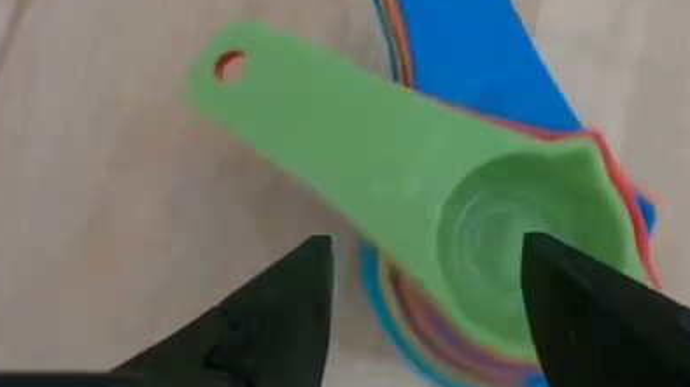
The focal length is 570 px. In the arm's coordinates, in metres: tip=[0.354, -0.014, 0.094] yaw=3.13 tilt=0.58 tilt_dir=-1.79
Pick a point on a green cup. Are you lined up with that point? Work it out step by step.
Green cup: at (491, 218)
Going straight down, the gripper lands at: (403, 261)
Offset right in the image ~ 0.023 m
Offset up in the image ~ 0.010 m
Image right, in the arm's axes = (cos(yaw), sin(yaw)) = (cos(3.13), sin(3.13)) = (-1.000, 0.012)
Image up, in the arm's axes = (-sin(yaw), cos(yaw)) = (-0.012, -1.000)
Move = offset right * image right + offset up * image up = 0.023 * (-1.000, 0.012) + 0.010 * (-0.012, -1.000) = (-0.023, -0.010) m
Goal = tip + move = (0.354, -0.014) + (-0.023, -0.010) = (0.331, -0.024) m
Length of the move = sqrt((-0.023)**2 + (-0.010)**2) = 0.025 m
Lined up (within 0.02 m)? 0.025 >= 0.02, so no
